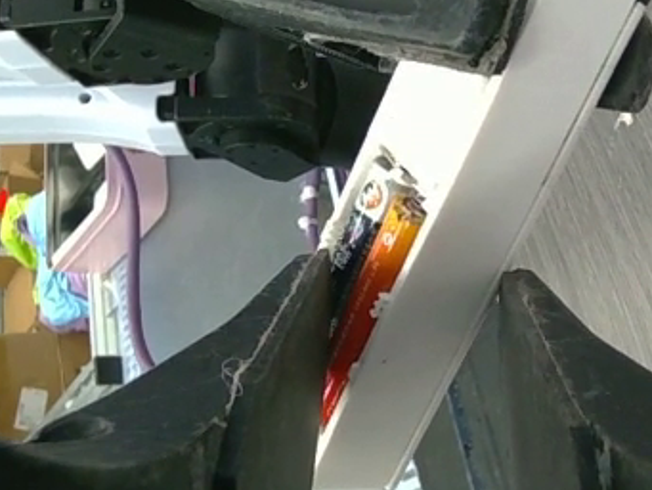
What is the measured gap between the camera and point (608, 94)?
0.128 m

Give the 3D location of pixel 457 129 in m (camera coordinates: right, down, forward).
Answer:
(0.021, -0.018, 0.126)

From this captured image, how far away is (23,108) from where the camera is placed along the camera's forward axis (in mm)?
405

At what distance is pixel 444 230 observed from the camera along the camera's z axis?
130mm

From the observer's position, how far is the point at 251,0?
151mm

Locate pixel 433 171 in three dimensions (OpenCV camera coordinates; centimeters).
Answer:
(1.7, -1.2, 13.1)

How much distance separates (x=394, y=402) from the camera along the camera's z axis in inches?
5.68

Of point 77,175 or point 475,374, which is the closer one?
point 475,374

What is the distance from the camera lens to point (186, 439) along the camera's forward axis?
0.072 metres

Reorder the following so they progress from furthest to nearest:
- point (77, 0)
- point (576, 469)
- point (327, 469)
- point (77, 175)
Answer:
point (77, 175) > point (77, 0) > point (327, 469) > point (576, 469)

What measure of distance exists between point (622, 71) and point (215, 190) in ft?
2.005

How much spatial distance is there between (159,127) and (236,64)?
4.8 cm

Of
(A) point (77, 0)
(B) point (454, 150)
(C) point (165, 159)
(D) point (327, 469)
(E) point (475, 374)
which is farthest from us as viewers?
(C) point (165, 159)

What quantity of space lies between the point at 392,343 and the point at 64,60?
0.755 ft

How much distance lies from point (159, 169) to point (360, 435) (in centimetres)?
67.8

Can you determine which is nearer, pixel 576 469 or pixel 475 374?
pixel 576 469

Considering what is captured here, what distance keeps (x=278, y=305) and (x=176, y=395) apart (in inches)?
1.30

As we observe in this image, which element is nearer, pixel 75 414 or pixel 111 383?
pixel 75 414

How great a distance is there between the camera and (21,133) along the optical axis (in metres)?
0.421

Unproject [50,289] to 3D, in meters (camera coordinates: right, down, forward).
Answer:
(-0.834, 0.132, 2.684)

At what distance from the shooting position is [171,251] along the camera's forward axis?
786mm

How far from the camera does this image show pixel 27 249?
282.6 centimetres

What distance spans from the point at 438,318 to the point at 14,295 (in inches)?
121.44
